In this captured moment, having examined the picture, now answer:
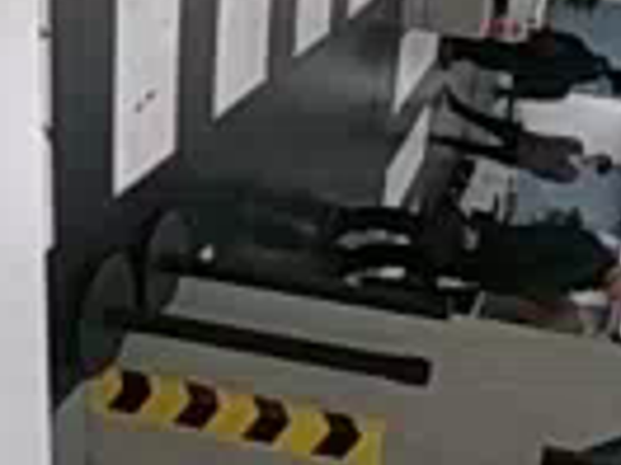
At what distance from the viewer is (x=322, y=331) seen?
10.359 feet

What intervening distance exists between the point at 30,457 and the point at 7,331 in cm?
11.9

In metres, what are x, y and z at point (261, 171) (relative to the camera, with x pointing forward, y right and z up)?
(4.077, -0.187, 0.245)

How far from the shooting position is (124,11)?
8.474 ft

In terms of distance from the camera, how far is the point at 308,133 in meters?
4.713

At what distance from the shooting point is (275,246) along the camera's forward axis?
453.1 centimetres

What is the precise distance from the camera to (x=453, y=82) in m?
9.989

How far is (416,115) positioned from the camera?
8136 mm

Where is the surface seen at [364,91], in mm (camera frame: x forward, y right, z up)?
(5904, 325, 821)

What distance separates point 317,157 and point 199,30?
1.891 metres

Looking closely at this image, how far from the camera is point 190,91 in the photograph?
3.132 meters

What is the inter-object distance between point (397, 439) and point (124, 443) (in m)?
0.761

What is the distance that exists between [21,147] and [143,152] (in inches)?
87.15

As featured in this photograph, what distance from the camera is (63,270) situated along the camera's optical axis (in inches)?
98.99

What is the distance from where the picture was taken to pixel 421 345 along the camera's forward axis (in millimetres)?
3120

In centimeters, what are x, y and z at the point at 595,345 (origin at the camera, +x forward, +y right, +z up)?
(317.2, 90.1, -35.6)
